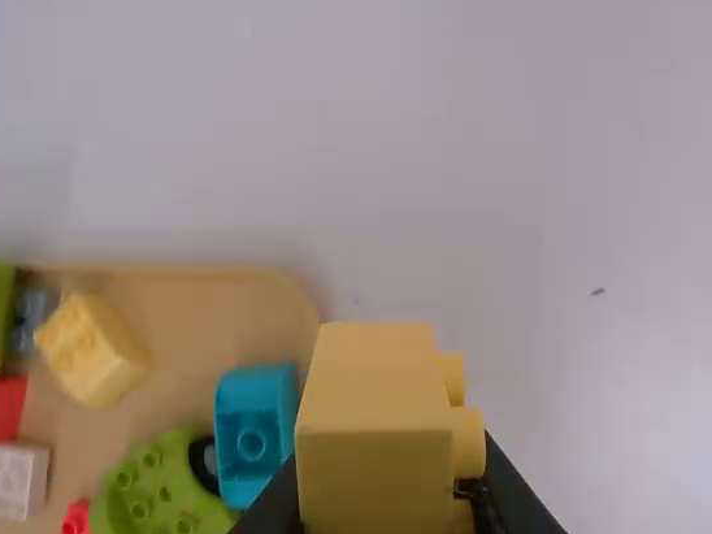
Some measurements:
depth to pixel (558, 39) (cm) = 22
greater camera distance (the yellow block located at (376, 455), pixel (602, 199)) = pixel (602, 199)
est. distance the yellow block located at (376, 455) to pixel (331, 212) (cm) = 19
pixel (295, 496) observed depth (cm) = 7
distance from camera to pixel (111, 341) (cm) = 25
